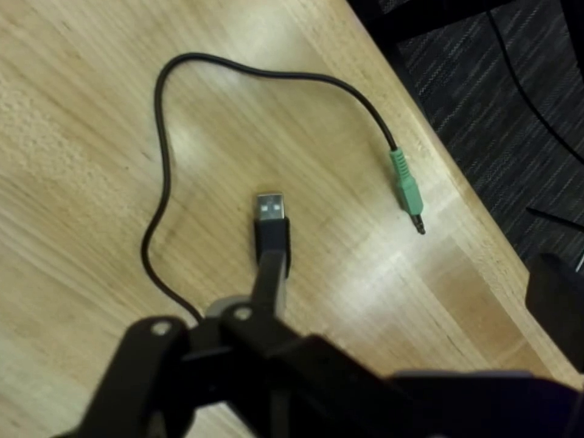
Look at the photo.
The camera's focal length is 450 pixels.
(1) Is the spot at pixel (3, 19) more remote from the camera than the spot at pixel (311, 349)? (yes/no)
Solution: Yes
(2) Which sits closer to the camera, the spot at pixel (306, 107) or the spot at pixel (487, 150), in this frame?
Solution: spot at pixel (306, 107)
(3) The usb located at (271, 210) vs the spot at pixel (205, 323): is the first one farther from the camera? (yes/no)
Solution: Yes
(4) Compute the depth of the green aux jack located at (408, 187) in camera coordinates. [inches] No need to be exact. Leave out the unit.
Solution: 8
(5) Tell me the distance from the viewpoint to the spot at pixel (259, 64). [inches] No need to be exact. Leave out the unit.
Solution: 8
